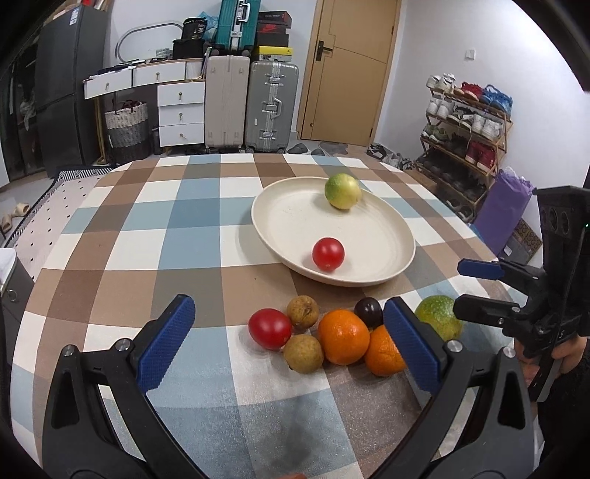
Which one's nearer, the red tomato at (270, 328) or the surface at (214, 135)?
red tomato at (270, 328)
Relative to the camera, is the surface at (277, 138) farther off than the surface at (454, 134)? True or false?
true
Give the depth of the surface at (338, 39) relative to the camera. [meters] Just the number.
2.12
